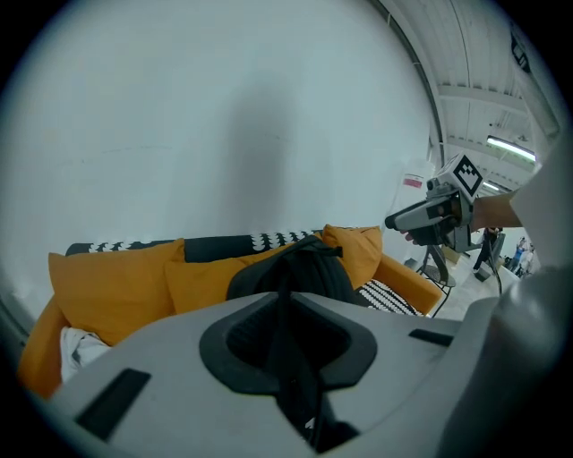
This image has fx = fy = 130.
What distance separates point x=370, y=275 from point x=221, y=281 in inches? Roughly is fine.
34 inches

please estimate depth for point x=266, y=230
(Unit: inches) Roughly is fine.
23 inches

Work out which of point x=330, y=205 and point x=221, y=281 is closer to the camera.
point x=221, y=281

Please estimate how far point x=195, y=246 lies from point x=330, y=205. (Unit: inches) Roughly is fine.
27 inches

I want to know how far point x=375, y=271 is from point x=334, y=132. (Unit: inches) Roughly is fine.
36 inches

What depth would a depth sensor at the camera report for point x=195, y=246 in inches? Roughly is fine.
16 inches

More than 60 inches between the camera and point x=375, y=271? Return a boolean.
false

